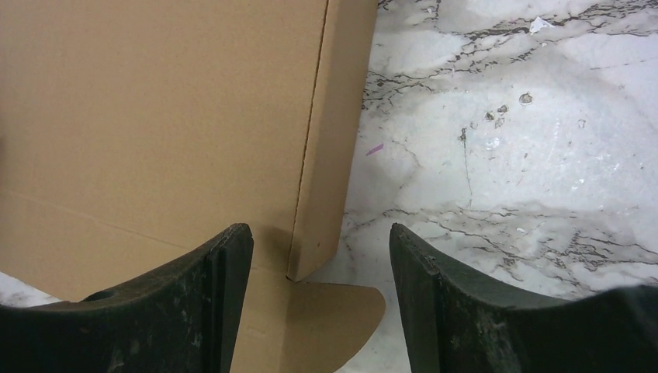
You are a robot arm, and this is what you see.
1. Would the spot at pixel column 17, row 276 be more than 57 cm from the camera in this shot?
No
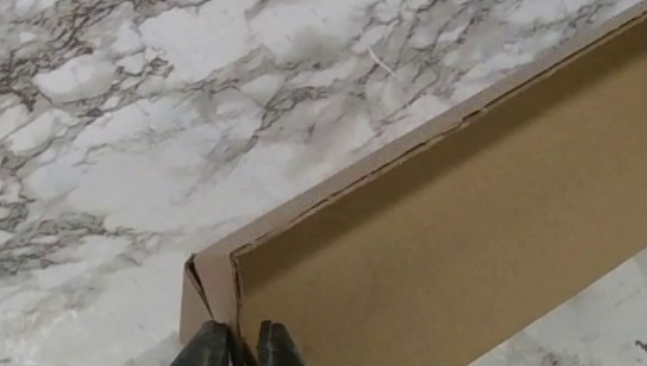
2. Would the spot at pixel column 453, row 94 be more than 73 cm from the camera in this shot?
No
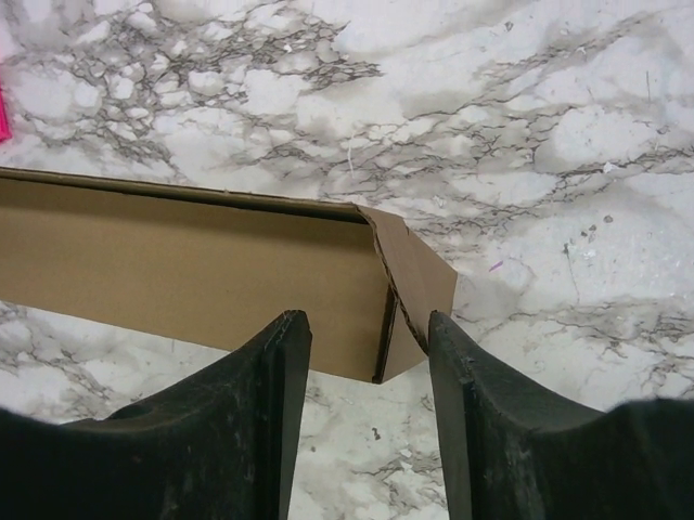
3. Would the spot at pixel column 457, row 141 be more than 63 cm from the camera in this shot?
No
